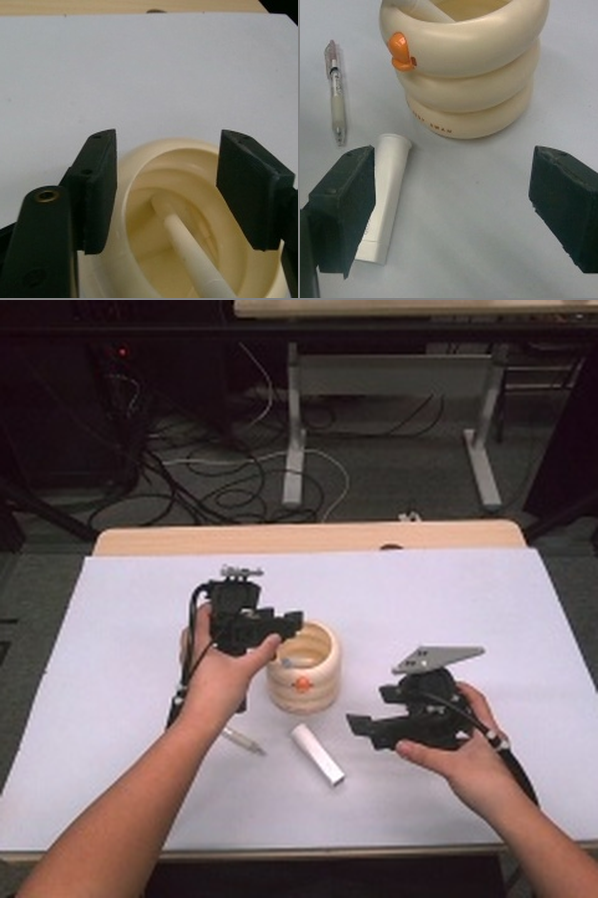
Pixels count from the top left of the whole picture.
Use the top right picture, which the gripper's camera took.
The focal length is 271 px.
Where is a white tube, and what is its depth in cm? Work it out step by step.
Pixel: (387, 191)
Opposite edges: (367, 261), (396, 134)
Span in pixels = √((396 - 367)² + (261 - 134)²) = 130 px
Real span ≈ 8.8 cm
Depth = focal length · real span / span in pixels = 271 · 8.8 / 130 = 18.3 cm
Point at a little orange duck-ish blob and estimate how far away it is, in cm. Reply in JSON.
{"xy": [402, 51], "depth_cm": 14.8}
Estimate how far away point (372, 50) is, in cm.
29.8
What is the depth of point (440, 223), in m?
0.185
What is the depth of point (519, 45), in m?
0.142
